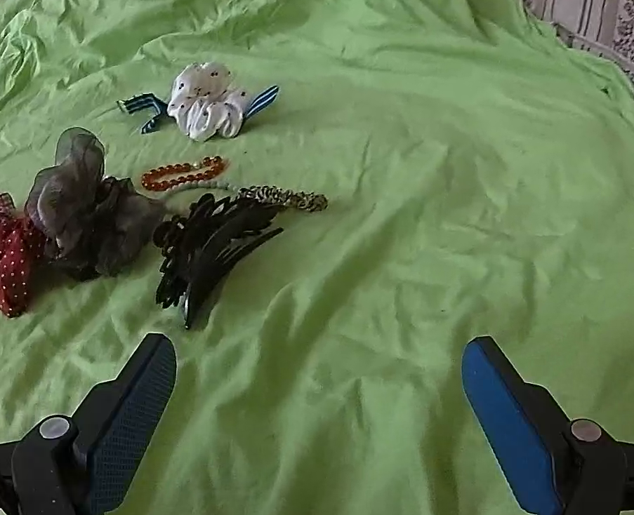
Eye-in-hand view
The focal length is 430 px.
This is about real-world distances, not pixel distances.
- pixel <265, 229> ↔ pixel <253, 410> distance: 0.14 meters.
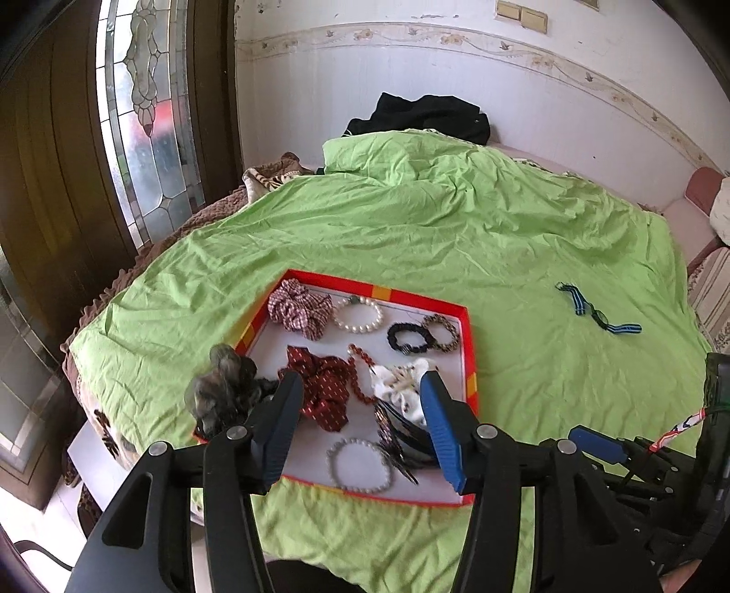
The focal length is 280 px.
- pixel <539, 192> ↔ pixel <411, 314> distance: 0.48 meters.
